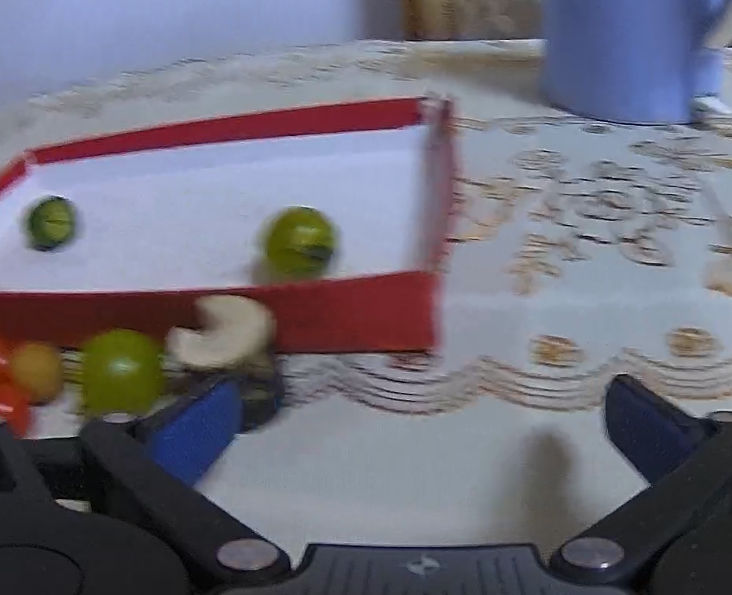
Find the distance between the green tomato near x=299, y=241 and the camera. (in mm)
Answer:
238 mm
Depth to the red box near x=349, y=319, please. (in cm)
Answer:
20.6 cm
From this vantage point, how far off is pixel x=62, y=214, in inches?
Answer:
12.4 in
